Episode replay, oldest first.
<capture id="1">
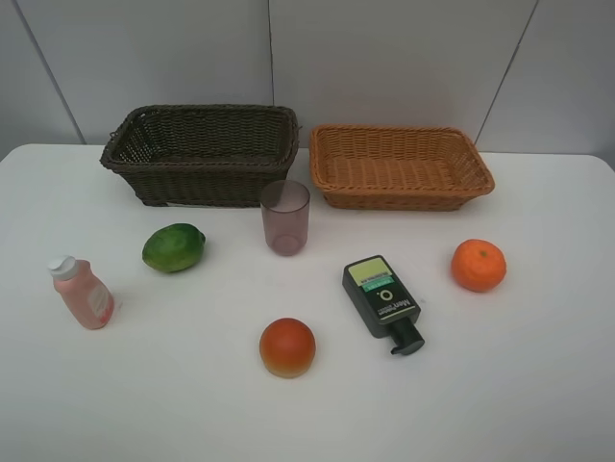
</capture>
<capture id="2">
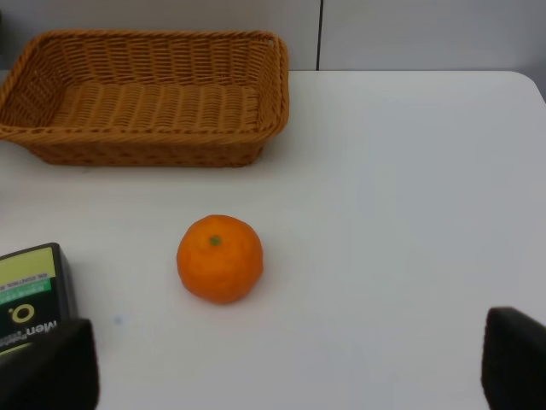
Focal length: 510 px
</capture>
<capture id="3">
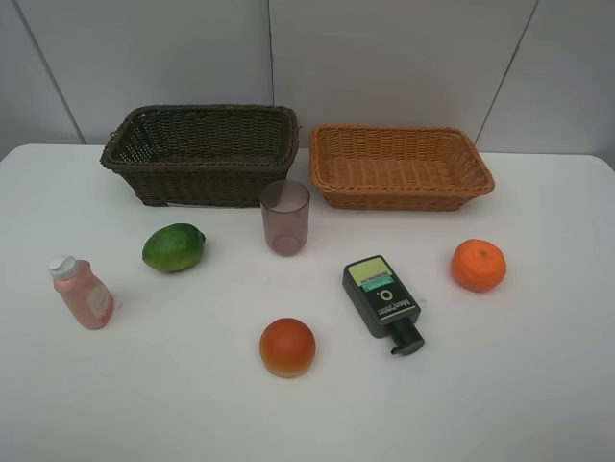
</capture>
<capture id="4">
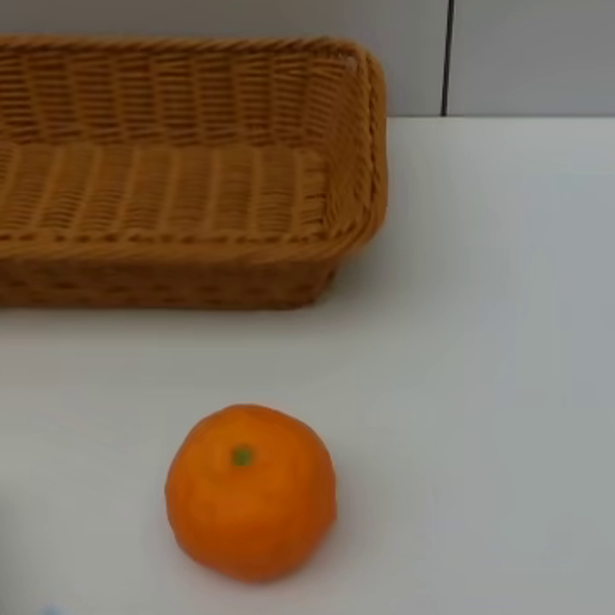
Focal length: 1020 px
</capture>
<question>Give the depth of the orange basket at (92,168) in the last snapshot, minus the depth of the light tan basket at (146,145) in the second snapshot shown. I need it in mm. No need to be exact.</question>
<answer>127 millimetres.</answer>
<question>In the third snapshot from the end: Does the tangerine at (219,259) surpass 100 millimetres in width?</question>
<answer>No.</answer>
